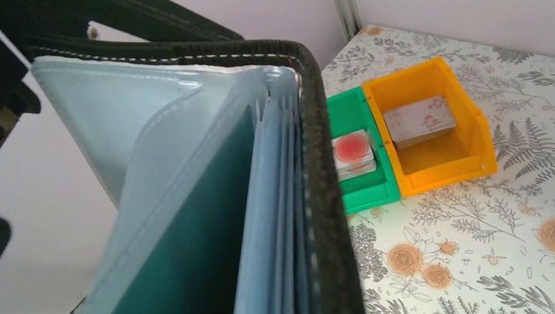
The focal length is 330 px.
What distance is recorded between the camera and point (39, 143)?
451 millimetres

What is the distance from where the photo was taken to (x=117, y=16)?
0.09 meters

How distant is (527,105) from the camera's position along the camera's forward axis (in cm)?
45.8

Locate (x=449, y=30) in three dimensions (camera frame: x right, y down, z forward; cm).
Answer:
(30.9, -22.7, 58.1)

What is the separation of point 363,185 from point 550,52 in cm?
34.7

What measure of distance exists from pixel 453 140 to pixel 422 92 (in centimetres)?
8.6

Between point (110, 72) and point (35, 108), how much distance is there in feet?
0.15

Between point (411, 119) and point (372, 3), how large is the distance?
317 mm

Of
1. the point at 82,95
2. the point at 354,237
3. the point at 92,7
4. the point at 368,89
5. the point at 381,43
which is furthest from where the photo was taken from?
the point at 381,43

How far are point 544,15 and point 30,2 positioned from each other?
1.954 ft

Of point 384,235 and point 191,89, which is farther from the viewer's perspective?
point 384,235

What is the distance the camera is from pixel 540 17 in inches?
18.09

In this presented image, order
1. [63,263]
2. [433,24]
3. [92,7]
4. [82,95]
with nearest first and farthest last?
[92,7] → [82,95] → [63,263] → [433,24]

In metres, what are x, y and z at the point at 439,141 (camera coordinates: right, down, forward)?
(0.240, -0.023, 0.479)

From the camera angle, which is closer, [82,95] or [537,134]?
[82,95]

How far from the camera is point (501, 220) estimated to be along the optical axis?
389 mm

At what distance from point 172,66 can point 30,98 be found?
69 mm

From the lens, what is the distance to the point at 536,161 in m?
0.41

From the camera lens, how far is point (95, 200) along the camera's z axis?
0.53 metres

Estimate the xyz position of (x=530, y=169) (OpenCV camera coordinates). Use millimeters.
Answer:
(324, 16, 408)

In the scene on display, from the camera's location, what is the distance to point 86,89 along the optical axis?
0.371 ft

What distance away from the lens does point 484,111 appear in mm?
480

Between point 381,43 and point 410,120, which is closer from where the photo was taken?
point 410,120
